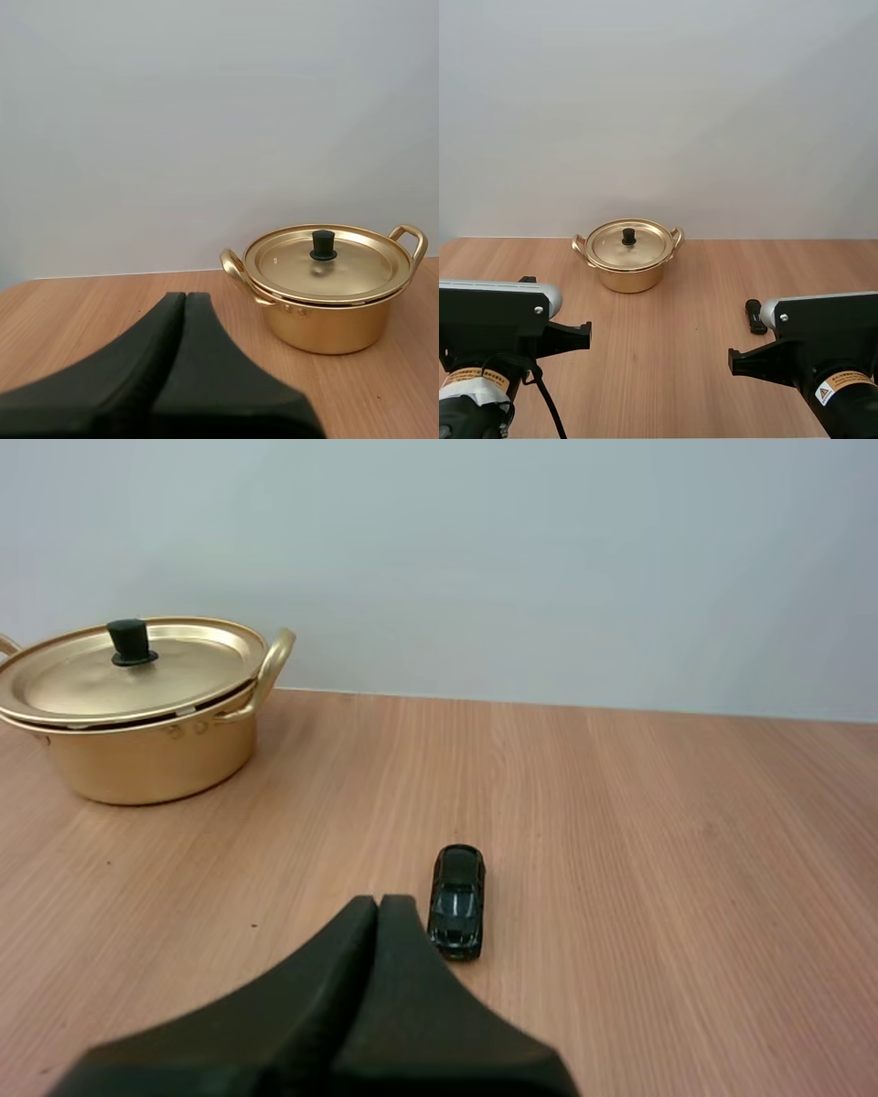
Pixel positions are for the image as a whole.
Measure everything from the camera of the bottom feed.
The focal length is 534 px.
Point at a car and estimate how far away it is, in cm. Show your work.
Pixel: (455, 901)
Edges: (431, 902), (483, 904)
Span in pixels = sqrt((483 - 431)^2 + (904 - 902)^2) = 52 px
Actual span: about 2.6 cm
Depth = focal length * actual span / span in pixels = 534 * 2.6 / 52 = 26.7 cm
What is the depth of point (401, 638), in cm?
45.8
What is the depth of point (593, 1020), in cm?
23.2
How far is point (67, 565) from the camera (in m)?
0.44
